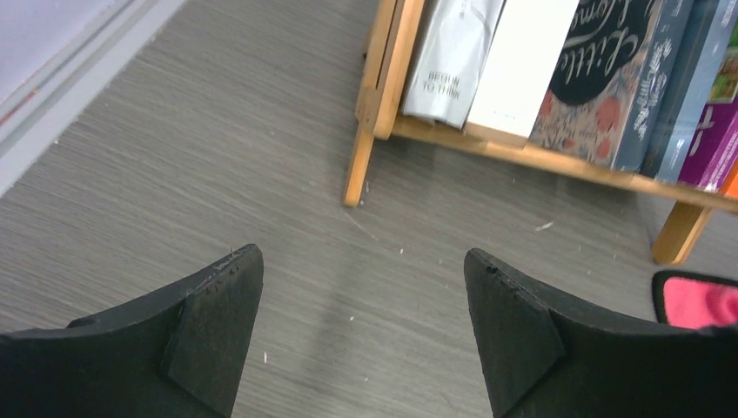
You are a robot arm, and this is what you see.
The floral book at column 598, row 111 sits 9.7 inches from the gripper's fingertips.
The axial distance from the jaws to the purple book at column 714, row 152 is 5.0 inches.
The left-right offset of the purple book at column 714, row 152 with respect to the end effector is 10.1 inches right.
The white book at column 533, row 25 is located 6.3 inches from the end effector's fingertips.
